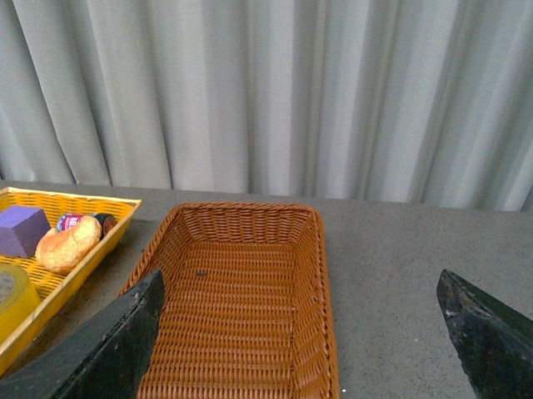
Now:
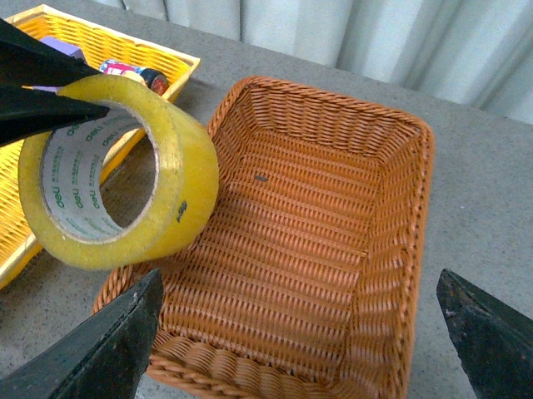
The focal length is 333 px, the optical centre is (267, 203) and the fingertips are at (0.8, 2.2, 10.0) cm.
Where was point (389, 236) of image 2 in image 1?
[306, 286]
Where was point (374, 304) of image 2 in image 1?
[306, 336]
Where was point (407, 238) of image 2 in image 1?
[316, 280]
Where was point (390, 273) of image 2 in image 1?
[311, 309]
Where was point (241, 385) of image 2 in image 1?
out of view
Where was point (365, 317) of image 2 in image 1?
[302, 349]
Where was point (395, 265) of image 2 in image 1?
[313, 302]
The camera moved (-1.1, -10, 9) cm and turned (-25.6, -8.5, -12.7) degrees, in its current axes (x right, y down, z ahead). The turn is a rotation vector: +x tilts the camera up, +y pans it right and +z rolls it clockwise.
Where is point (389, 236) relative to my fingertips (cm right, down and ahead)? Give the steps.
Same point in image 1: (306, 286)
Lens distortion: small
With the camera's turn undone = (306, 286) rotated by (25.6, 8.5, 12.7) degrees = (354, 148)
Disparity in y = 148 - 236 = -88 px
Pixels from centre = 148 - 203 = -55 px
Depth = (focal length × move down - pixels from centre × move ahead) / disparity = (333 × (-10) - (-55) × 9) / (-88) = (-3330 - (-495)) / (-88) = -2835 / (-88) = 32.2 cm
Right of the camera = (x - centre x) × depth / focal length = (389 - 267) × 32.2 / 333 = 11.8 cm
Down from the camera = (y - centre y) × depth / focal length = (236 - 203) × 32.2 / 333 = 3.2 cm
From the fingertips = (right, down, depth) - fingertips = (11.8, 3.2, 32.2) - (0.8, 2.2, 10.0) = (11.0, 1.0, 22.2) cm
Between the fingers? no
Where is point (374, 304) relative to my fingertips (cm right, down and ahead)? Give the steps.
Same point in image 1: (306, 336)
Lens distortion: small
With the camera's turn undone = (306, 336) rotated by (25.6, 8.5, 12.7) degrees = (340, 193)
Disparity in y = 193 - 304 = -111 px
Pixels from centre = 193 - 203 = -10 px
Depth = (focal length × move down - pixels from centre × move ahead) / disparity = (333 × (-10) - (-10) × 9) / (-111) = (-3330 - (-90)) / (-111) = -3240 / (-111) = 29.2 cm
Right of the camera = (x - centre x) × depth / focal length = (374 - 267) × 29.2 / 333 = 9.4 cm
Down from the camera = (y - centre y) × depth / focal length = (304 - 203) × 29.2 / 333 = 8.9 cm
From the fingertips = (right, down, depth) - fingertips = (9.4, 8.9, 29.2) - (0.8, 2.2, 10.0) = (8.6, 6.7, 19.2) cm
Between the fingers? no
